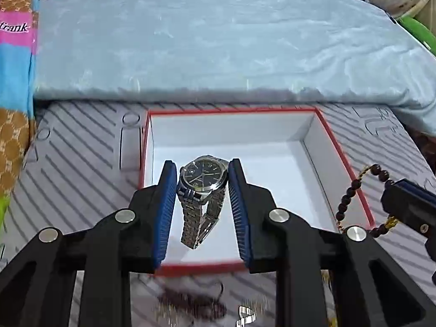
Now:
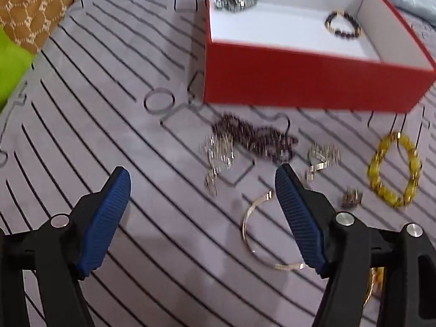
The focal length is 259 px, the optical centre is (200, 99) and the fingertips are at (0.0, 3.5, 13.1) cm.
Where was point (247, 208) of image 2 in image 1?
out of view
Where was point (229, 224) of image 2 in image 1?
out of view
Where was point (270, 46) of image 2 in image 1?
[203, 263]
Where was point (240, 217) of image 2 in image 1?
out of view
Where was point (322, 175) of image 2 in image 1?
[251, 325]
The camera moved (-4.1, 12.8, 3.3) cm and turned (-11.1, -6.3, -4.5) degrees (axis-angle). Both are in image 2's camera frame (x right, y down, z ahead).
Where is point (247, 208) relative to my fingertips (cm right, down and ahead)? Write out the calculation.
Match in image 1: out of view, so can't triangulate
Estimated depth ≈ 16.5 cm
Right of the camera ≈ 3.2 cm
Down from the camera ≈ 7.5 cm
From the fingertips = (right, down, depth) − fingertips = (3.2, 7.5, 16.5) − (0.0, 3.5, 13.1) = (3.2, 4.0, 3.4) cm
If I closed now, would that point be between the fingertips? no
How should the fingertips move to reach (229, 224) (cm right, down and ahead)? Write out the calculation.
Match in image 1: out of view, so can't triangulate
Estimated depth ≈ 15.8 cm
Right of the camera ≈ 1.9 cm
Down from the camera ≈ 8.3 cm
From the fingertips = (right, down, depth) − fingertips = (1.9, 8.3, 15.8) − (0.0, 3.5, 13.1) = (1.9, 4.8, 2.7) cm
If I closed now, would that point be between the fingertips? no
